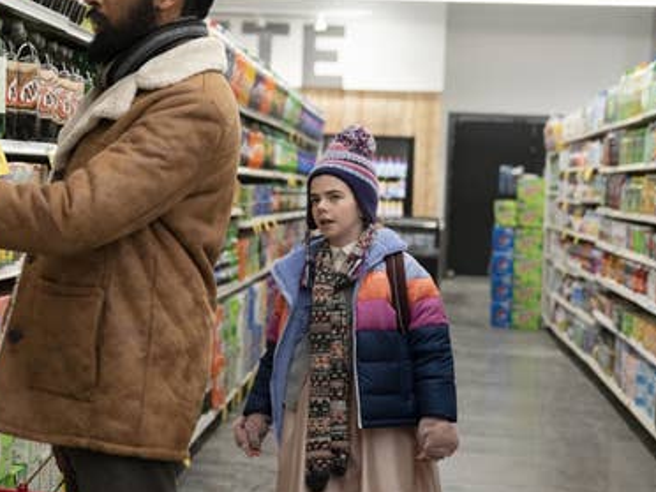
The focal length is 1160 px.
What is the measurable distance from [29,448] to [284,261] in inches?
41.6

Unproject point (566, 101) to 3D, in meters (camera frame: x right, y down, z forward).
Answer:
(3.83, -2.33, 19.16)

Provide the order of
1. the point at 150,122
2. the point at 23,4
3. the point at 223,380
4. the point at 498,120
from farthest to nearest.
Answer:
the point at 498,120 → the point at 223,380 → the point at 23,4 → the point at 150,122

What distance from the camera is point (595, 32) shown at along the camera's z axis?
749 inches

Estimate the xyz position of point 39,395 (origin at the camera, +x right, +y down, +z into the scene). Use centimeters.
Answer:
(-55, 29, 218)

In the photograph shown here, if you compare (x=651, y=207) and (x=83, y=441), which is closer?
(x=83, y=441)

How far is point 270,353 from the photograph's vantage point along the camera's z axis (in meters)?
3.64

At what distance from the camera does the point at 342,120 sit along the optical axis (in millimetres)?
17195

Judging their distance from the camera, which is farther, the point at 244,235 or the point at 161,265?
the point at 244,235

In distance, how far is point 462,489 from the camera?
20.2 ft

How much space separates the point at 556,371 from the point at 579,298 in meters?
1.08

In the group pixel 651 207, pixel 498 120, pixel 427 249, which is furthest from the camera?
pixel 498 120

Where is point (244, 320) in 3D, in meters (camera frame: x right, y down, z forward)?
(-0.56, 0.49, 7.72)

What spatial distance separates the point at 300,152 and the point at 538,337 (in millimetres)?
3747

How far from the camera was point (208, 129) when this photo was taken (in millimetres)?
2157

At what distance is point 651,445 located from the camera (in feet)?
24.8

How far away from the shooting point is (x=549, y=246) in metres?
14.1

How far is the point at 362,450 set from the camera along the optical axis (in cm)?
347

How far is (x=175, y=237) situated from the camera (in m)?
2.22

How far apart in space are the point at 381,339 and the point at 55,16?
1.47 m

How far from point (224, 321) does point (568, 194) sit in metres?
6.70

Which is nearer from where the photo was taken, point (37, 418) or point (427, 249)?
point (37, 418)

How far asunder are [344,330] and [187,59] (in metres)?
1.41
